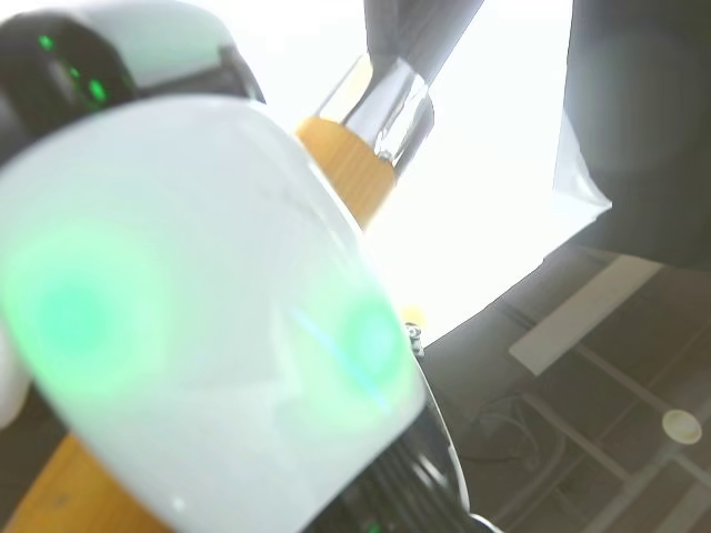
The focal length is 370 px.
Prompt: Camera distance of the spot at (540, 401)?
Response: From the viewpoint of this photo, the spot at (540, 401) is 2.31 m away.

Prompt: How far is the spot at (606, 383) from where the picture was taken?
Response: The distance from the camera to the spot at (606, 383) is 2.23 m.

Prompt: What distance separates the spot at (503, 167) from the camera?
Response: The scene depth at the spot at (503, 167) is 0.54 m.

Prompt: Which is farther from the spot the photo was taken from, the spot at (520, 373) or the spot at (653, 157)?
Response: Seen from the camera, of the spot at (520, 373) and the spot at (653, 157) the further one is the spot at (520, 373).

